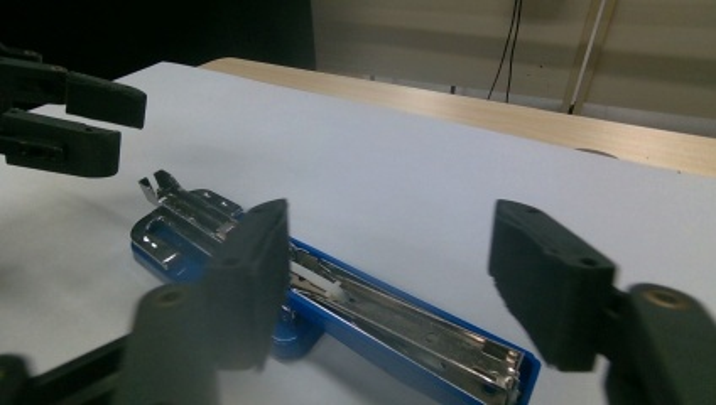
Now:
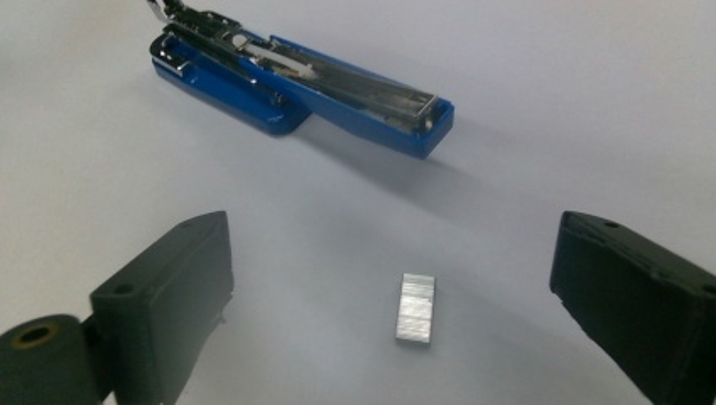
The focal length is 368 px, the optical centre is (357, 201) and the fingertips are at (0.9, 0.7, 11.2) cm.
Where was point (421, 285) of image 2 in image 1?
out of view
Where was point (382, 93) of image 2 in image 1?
[442, 337]
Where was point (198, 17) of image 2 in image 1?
[194, 201]
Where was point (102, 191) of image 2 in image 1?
out of view
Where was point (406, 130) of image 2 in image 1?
[488, 403]
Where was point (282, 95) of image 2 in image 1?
[296, 311]
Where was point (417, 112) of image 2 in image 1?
[502, 377]
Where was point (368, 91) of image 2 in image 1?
[423, 331]
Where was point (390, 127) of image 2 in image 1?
[464, 394]
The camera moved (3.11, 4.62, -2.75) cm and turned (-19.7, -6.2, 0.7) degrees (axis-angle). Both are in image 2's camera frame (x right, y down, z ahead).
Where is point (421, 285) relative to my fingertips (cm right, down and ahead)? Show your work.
Same point in image 1: out of view, so can't triangulate
Depth by eye ~ 13.8 cm
Right of the camera = (x - centre x) * depth / focal length = (421 - 357) * 13.8 / 368 = 2.4 cm
Down from the camera = (y - centre y) * depth / focal length = (285 - 201) * 13.8 / 368 = 3.1 cm
Offset = (right, down, depth) - fingertips = (2.4, 3.1, 13.8) - (0.9, 0.7, 11.2) = (1.5, 2.4, 2.6) cm
If I closed now, would that point be between the fingertips? no
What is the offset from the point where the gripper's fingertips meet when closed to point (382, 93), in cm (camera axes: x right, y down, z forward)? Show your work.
Same point in image 1: (442, 337)
Lens distortion: small
With the camera's turn undone = (442, 337) rotated by (19.7, 6.2, -0.7) degrees = (480, 205)
Parallax in y = 205 - 93 = 112 px
Pixels from centre = 205 - 201 = 4 px
Depth = (focal length * move down - pixels from centre * move ahead) / parallax = (368 * 4.62 - 4 * (-2.75)) / 112 = (1700.16 - (-11)) / 112 = 1711.16 / 112 = 15.3 cm
Right of the camera = (x - centre x) * depth / focal length = (382 - 357) * 15.3 / 368 = 1.0 cm
Down from the camera = (y - centre y) * depth / focal length = (93 - 201) * 15.3 / 368 = -4.5 cm
Offset = (right, down, depth) - fingertips = (1.0, -4.5, 15.3) - (0.9, 0.7, 11.2) = (0.1, -5.2, 4.1) cm
If I closed now, would that point be between the fingertips? no
